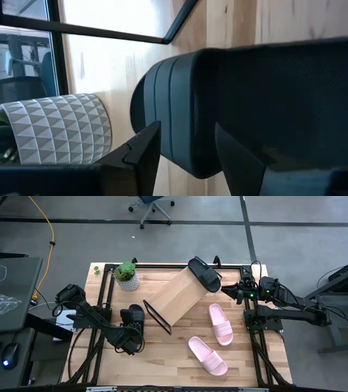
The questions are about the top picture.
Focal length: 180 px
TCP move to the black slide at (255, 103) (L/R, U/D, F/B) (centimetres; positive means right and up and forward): 4.7, 1.0, 1.9
